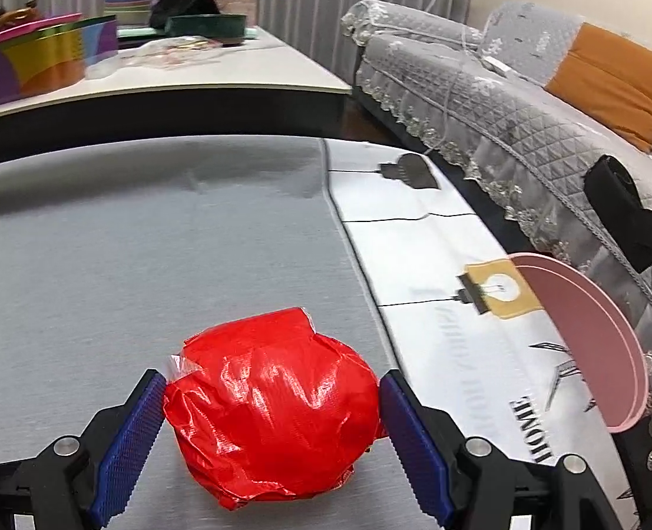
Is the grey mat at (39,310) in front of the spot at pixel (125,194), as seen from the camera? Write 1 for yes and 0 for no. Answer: 1
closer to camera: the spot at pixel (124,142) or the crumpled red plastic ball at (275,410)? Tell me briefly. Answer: the crumpled red plastic ball at (275,410)
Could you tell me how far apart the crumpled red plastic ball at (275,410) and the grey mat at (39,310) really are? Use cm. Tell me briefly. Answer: roughly 19.7 centimeters
